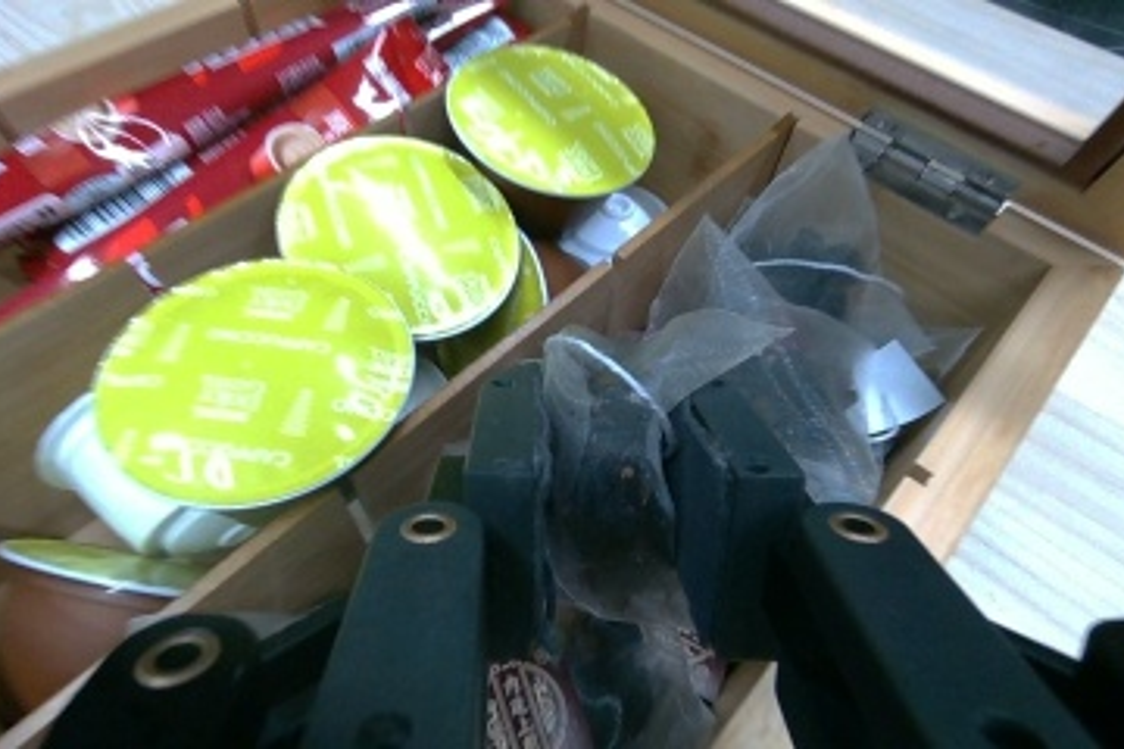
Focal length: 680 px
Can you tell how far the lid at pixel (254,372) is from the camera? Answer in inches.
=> around 4.5 inches
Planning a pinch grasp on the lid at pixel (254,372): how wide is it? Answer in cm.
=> around 5.2 centimetres
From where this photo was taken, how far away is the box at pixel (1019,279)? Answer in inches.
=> around 5.9 inches
